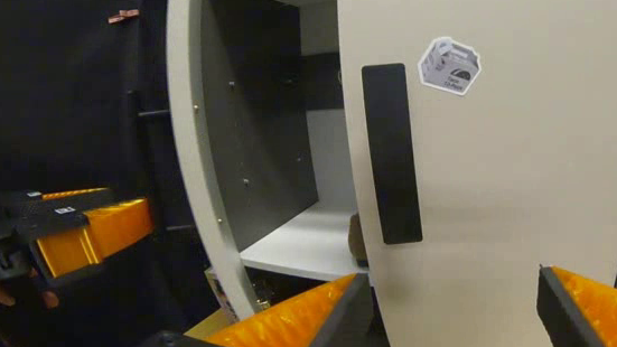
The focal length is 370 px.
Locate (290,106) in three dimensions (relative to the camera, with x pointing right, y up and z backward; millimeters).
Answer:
(-37, 138, -669)

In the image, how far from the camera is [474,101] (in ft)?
0.854

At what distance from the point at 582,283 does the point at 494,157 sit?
191 mm

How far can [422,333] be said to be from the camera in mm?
358

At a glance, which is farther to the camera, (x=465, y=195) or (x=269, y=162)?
(x=269, y=162)

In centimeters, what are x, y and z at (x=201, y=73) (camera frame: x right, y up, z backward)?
(-14.8, 13.6, -44.1)

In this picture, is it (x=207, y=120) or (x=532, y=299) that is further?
(x=207, y=120)

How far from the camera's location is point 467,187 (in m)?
0.285

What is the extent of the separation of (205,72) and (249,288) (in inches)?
13.50

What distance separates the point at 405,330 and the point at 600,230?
0.243 metres

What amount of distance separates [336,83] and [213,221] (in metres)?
0.385

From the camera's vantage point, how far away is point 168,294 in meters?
0.952

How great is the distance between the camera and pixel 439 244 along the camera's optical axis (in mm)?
312

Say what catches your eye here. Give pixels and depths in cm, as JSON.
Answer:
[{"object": "shelf", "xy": [297, 242], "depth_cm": 56.4}]

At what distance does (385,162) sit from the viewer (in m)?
0.297

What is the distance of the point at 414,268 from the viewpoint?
1.079 ft

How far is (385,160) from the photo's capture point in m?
0.296

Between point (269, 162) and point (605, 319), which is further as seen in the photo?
point (269, 162)
